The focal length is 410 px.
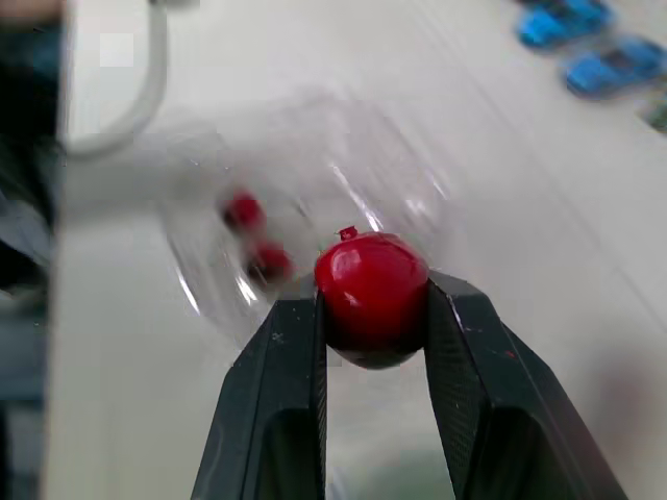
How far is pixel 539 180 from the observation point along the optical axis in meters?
0.312

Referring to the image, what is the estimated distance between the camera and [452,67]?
1.281ft

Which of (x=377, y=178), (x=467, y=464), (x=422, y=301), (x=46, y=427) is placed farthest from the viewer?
(x=377, y=178)

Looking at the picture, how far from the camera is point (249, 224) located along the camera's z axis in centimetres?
30.8

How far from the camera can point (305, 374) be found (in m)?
0.063

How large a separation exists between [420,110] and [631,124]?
0.573 feet

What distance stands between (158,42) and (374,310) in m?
0.488

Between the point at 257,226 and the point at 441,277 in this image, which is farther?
the point at 257,226

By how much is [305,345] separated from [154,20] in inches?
21.17

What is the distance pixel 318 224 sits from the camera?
11.92 inches

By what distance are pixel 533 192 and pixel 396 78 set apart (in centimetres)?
17.1

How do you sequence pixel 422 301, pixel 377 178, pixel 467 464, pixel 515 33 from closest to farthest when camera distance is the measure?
pixel 467 464, pixel 422 301, pixel 377 178, pixel 515 33

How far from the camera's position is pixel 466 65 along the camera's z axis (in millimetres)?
390

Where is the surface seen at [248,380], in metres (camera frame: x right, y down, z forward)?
(-0.013, 0.020, 0.063)

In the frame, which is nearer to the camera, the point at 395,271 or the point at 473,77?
the point at 395,271

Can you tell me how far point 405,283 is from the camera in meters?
0.083

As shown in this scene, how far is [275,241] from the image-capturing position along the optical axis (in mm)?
298

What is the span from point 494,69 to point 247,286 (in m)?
0.310

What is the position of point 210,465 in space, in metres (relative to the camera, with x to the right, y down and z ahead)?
(-0.016, 0.028, 0.054)

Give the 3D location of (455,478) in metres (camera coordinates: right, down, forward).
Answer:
(0.021, 0.038, 0.069)

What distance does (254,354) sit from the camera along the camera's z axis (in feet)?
0.219

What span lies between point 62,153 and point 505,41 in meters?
0.446

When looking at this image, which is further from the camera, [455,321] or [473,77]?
[473,77]
